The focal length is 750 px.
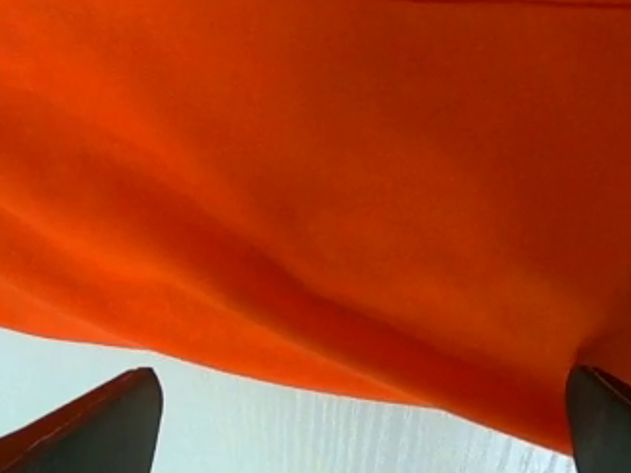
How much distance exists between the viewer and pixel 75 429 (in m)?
0.107

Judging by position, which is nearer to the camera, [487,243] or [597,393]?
[597,393]

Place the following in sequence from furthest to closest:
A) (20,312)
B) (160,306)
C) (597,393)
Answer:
(20,312), (160,306), (597,393)

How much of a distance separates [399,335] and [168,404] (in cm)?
11.9

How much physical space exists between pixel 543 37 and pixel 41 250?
14.4 centimetres

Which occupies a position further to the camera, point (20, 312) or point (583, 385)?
point (20, 312)

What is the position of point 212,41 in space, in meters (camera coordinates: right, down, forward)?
(-0.022, -0.042, 0.167)

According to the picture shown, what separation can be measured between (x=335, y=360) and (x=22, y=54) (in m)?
0.108

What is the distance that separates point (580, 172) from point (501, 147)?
0.051 ft

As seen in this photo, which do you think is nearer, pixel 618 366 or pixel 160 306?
pixel 618 366

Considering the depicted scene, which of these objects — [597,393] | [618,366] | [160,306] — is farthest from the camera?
[160,306]

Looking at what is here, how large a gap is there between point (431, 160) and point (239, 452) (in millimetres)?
145

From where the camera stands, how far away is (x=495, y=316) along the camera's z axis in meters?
0.156

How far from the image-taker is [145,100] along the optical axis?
0.589ft

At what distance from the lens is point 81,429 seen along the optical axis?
0.359ft

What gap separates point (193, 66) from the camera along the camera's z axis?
0.560 feet

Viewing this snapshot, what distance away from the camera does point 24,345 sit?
283mm

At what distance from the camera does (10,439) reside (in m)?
0.104

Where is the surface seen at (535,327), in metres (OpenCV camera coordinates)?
(0.046, 0.019, 0.153)

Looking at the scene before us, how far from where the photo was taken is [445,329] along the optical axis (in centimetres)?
16.3

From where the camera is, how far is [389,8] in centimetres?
14.4

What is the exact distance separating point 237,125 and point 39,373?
166 mm

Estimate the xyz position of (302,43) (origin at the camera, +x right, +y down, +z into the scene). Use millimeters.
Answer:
(-2, -39, 156)
